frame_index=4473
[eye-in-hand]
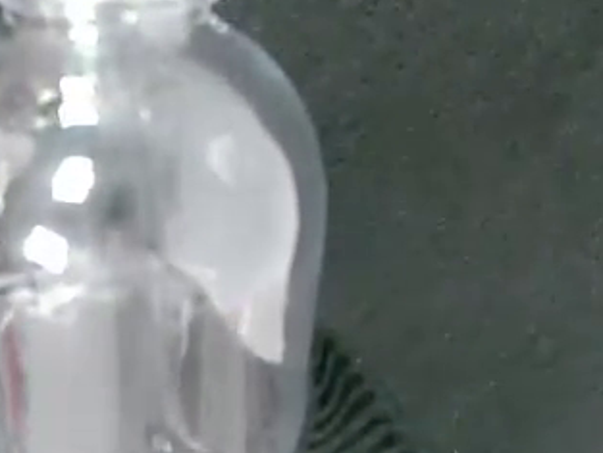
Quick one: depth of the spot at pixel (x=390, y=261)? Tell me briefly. About 7.9 inches from the camera.
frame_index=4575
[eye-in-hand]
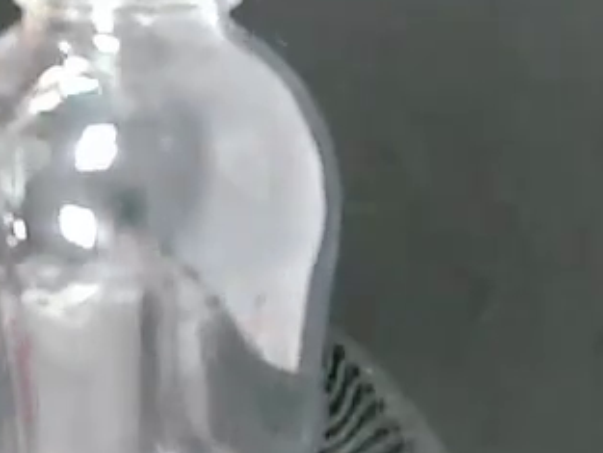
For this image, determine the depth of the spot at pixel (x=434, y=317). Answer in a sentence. Its depth is about 11.2 inches.
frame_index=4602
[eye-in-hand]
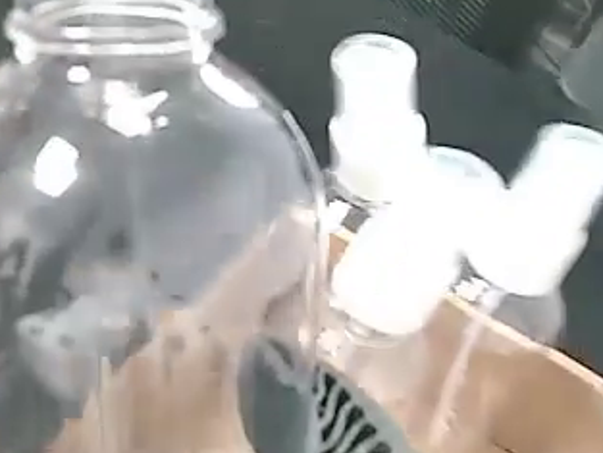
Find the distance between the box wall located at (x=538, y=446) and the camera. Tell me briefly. Close to 11.4 inches.
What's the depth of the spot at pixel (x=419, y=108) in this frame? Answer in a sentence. The camera is 16.1 inches from the spot at pixel (x=419, y=108).
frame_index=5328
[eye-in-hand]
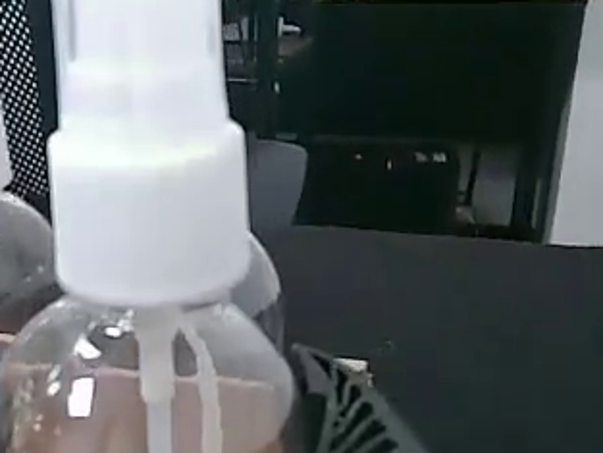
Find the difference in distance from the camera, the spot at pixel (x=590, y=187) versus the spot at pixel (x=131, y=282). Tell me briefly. Roughly 64.9 inches farther from the camera.
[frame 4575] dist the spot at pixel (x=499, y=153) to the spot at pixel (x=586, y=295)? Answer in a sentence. My estimate is 2.2 inches.
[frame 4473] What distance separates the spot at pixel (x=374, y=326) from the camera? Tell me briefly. Roughly 8.1 inches.
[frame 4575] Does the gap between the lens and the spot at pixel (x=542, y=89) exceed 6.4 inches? yes
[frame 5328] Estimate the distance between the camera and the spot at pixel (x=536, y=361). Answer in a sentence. That's 11.7 inches.
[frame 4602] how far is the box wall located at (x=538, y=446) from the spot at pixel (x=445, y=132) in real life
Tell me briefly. Estimated: 6.2 inches.
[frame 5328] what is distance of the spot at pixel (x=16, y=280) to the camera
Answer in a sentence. The camera is 6.3 inches from the spot at pixel (x=16, y=280).
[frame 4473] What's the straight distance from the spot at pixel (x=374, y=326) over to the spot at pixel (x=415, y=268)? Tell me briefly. Around 0.6 inches.
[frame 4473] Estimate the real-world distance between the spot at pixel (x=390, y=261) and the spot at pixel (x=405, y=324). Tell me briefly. Roughly 0.7 inches.
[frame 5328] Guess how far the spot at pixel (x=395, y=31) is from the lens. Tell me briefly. Depth: 65.6 inches.
